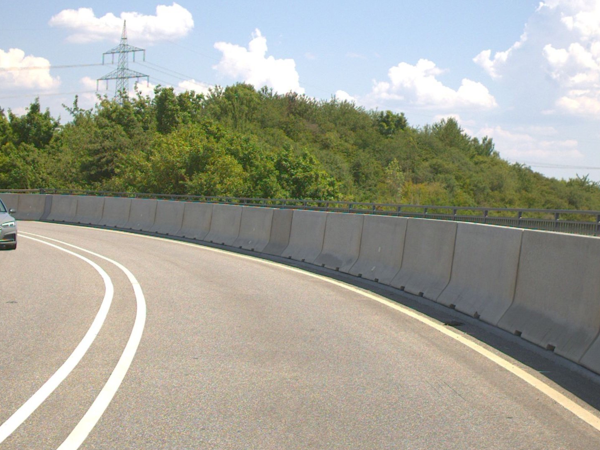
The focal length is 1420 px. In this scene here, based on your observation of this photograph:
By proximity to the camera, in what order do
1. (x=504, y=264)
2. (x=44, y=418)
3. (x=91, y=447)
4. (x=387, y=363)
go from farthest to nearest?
(x=504, y=264) → (x=387, y=363) → (x=44, y=418) → (x=91, y=447)

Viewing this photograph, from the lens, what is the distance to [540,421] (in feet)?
33.5

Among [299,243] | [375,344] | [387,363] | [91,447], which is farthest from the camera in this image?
[299,243]

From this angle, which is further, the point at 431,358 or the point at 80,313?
the point at 80,313

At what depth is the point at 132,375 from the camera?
1233cm

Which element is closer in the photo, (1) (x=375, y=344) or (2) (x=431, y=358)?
(2) (x=431, y=358)

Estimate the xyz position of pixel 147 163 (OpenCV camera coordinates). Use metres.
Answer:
(-7.48, -3.00, 69.70)

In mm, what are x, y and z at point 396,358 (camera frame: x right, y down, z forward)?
(940, 1292, 13861)

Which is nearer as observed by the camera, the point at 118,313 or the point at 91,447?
the point at 91,447

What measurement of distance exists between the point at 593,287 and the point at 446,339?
2667 mm

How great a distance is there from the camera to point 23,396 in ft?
36.3

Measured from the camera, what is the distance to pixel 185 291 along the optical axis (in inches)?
893

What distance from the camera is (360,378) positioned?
12.4 metres

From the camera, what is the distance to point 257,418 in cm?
1009

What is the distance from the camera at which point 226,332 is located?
53.1ft

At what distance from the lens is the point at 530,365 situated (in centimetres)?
1352

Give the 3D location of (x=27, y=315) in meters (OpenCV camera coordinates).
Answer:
(-3.44, 1.13, 17.93)

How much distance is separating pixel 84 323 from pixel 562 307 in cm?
581

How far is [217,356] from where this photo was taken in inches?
544

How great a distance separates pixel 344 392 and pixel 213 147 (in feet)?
176

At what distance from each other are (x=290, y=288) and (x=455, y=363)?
10677mm

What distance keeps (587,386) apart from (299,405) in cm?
269

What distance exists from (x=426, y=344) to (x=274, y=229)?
21207 millimetres
